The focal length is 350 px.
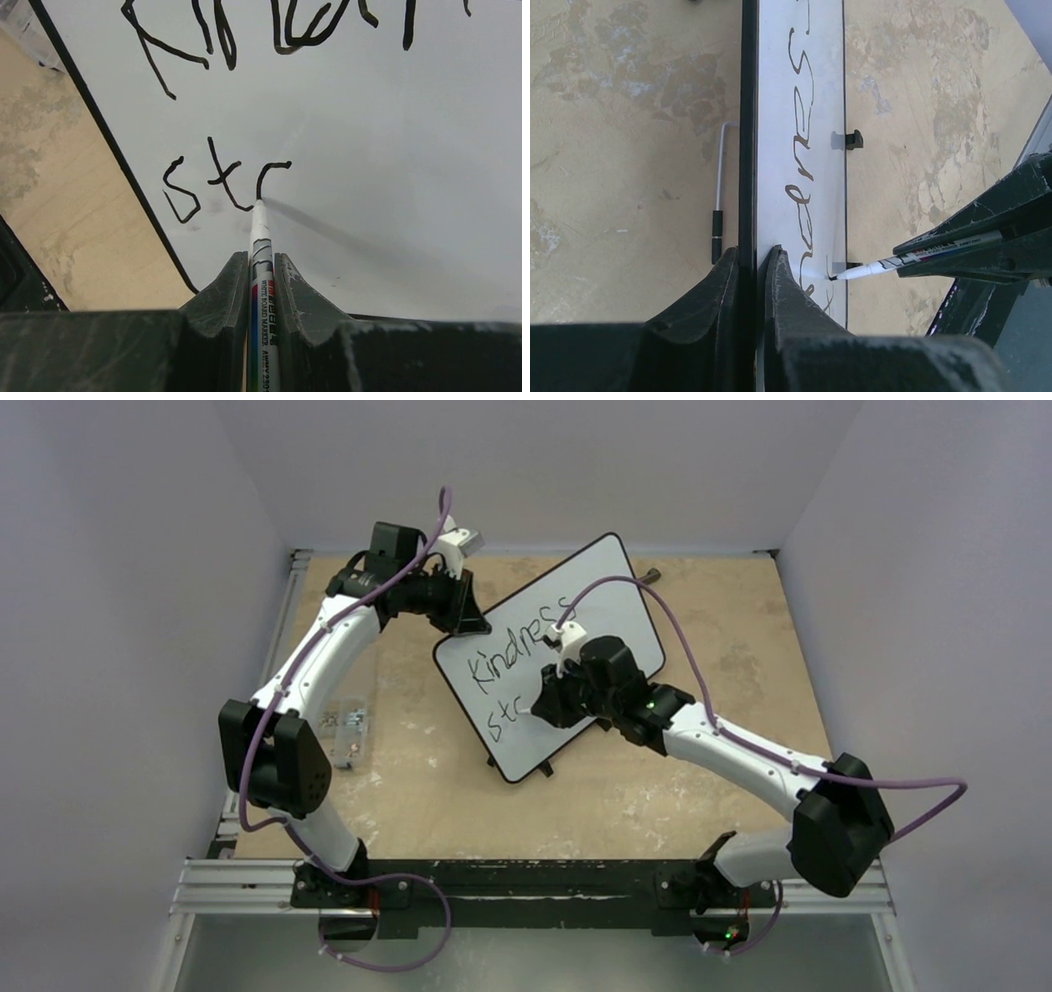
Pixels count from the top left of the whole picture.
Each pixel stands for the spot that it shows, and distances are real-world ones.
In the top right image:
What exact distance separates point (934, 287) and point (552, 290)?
450mm

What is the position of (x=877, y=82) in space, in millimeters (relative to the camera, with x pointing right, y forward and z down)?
(114, 473, -152)

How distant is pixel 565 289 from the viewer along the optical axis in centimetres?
29.4

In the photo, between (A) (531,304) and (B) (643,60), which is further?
(B) (643,60)

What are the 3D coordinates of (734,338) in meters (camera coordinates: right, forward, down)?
(-0.017, 0.102, 0.042)

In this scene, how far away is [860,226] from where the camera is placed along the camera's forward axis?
1.446 feet

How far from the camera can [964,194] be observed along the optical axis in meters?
0.53

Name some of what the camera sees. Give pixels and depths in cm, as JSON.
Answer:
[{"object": "hex key", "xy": [721, 171], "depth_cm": 36.5}, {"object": "marker", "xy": [913, 259], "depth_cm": 25.7}]

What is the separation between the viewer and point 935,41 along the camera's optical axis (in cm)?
53.0

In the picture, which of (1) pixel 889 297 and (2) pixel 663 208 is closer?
(2) pixel 663 208

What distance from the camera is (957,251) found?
232 mm

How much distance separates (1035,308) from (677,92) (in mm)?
621

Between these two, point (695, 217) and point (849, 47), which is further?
point (849, 47)

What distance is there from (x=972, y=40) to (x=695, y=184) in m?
0.50

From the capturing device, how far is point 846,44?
45.5 cm

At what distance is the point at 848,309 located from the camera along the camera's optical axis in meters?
0.42

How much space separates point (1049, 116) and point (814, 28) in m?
0.59

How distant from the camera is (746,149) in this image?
0.417 feet
